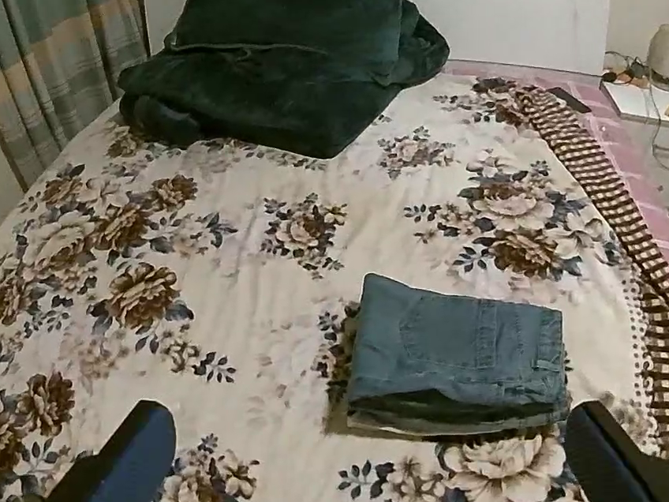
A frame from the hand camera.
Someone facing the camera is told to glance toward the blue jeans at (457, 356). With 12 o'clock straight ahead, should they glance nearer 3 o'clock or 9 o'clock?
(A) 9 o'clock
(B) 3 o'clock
A
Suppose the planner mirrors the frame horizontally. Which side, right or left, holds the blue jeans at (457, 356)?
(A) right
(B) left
B
